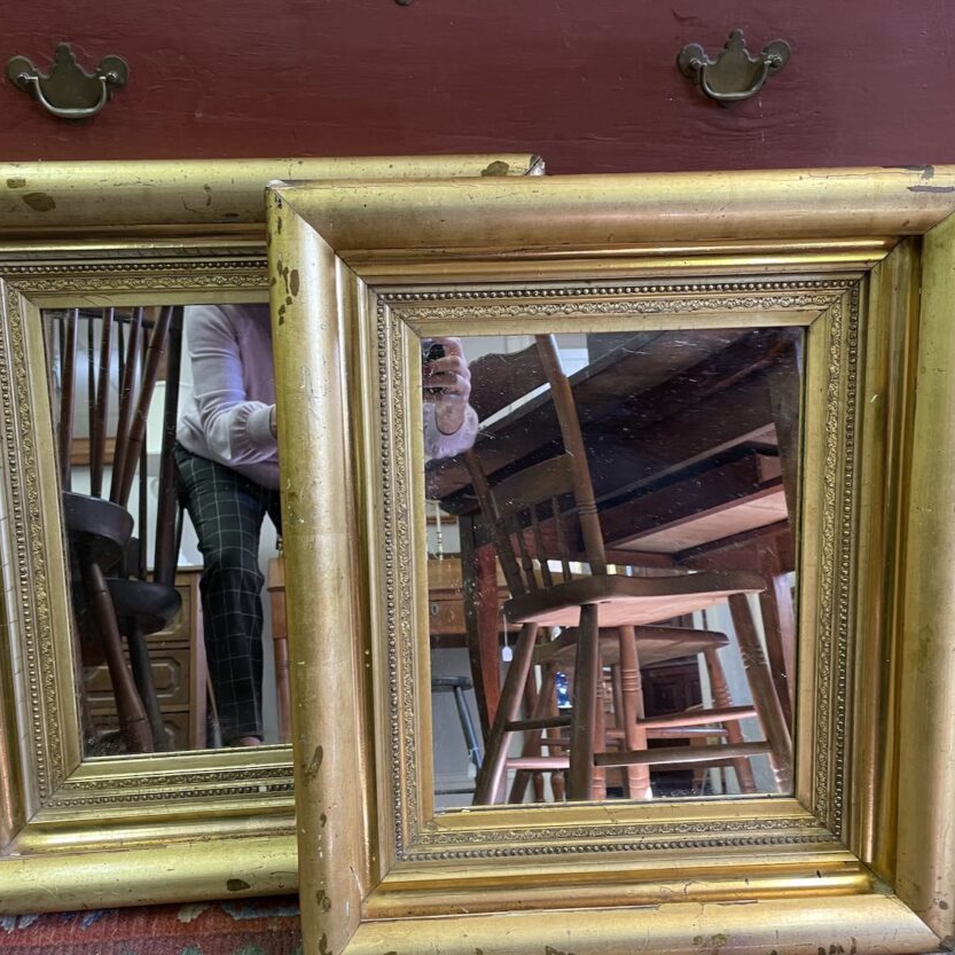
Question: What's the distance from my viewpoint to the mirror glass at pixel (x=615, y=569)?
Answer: I'd estimate 93 cm.

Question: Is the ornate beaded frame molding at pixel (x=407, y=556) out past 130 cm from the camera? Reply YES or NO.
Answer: NO

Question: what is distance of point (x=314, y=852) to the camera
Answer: Somewhere near 87 cm.

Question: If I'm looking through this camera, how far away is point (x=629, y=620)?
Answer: About 94 cm from the camera.

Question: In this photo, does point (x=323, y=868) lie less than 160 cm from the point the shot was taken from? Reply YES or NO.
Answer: YES

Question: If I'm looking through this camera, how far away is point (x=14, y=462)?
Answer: The camera is 95 cm from point (x=14, y=462).

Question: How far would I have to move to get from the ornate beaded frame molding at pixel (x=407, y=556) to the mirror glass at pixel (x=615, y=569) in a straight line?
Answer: roughly 15 cm

